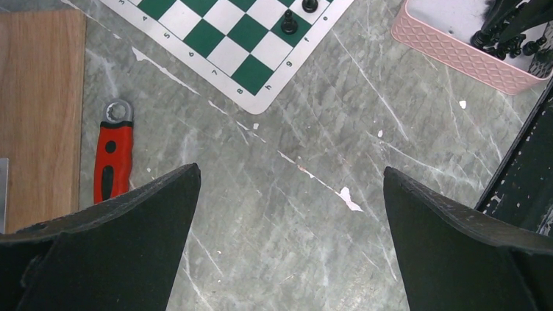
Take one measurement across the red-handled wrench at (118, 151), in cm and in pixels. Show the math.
Physical size ≈ 3.6 cm
Edges: (96, 150), (130, 153)
Size in the image = sqrt((130 - 96)^2 + (153 - 150)^2) = 34 px
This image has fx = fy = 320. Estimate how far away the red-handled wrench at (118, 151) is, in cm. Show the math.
Distance from the camera = focal length * physical size / size in the image = 320 * 3.6 / 34 = 33.9 cm
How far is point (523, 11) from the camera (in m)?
0.315
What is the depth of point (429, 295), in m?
0.095
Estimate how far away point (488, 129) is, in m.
0.371
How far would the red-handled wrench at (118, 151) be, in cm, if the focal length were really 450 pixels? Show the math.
Distance from the camera = focal length * physical size / size in the image = 450 * 3.6 / 34 = 47.6 cm
